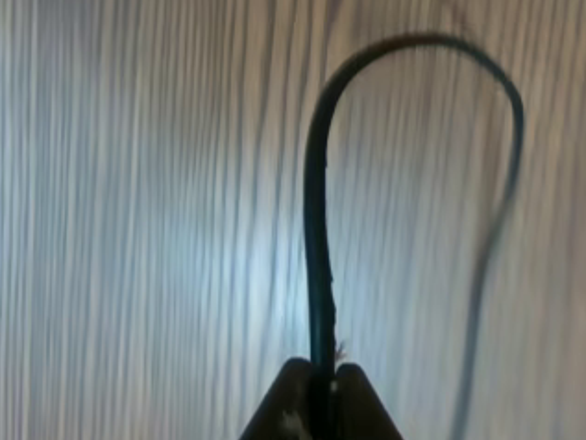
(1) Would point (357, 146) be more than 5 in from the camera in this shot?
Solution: yes
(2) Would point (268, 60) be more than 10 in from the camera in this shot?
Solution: no
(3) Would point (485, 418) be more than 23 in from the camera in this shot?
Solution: no
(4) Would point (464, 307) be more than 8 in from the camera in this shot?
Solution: yes
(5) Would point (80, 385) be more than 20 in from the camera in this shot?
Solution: no
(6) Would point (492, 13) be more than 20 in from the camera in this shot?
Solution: no
